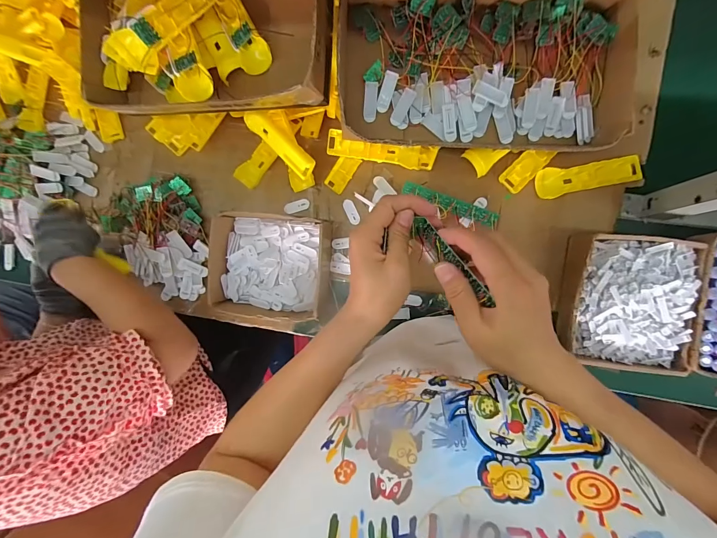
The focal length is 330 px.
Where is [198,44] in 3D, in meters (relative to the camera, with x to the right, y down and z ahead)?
(-0.253, -0.356, 0.530)

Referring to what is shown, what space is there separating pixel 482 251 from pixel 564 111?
415mm

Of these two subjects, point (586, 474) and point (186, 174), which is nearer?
point (586, 474)

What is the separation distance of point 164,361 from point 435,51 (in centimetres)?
64.4

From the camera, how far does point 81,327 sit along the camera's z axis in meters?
0.627

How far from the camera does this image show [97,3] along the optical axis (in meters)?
0.540

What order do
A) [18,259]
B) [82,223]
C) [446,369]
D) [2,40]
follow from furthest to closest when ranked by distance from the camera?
[18,259], [2,40], [82,223], [446,369]

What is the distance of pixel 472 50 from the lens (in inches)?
20.17

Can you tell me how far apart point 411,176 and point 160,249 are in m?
0.499

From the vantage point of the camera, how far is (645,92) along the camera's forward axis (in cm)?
56.7

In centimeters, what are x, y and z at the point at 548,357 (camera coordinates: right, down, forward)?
(14.7, 6.9, 25.9)

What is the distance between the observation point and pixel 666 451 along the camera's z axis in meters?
0.276

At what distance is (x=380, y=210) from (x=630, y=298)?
17.45 inches

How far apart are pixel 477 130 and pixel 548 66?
0.469ft

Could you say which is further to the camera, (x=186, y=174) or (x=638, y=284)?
(x=186, y=174)

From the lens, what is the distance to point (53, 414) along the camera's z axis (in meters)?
0.418

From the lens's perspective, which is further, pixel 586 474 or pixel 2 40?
pixel 2 40

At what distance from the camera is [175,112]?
0.558 meters

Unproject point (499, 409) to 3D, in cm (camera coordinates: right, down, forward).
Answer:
(9.8, 9.8, 23.2)

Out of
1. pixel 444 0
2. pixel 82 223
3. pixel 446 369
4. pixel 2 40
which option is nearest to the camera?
pixel 446 369

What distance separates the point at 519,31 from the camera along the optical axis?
0.511 m

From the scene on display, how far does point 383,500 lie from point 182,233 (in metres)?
0.625

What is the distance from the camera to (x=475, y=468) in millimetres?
201
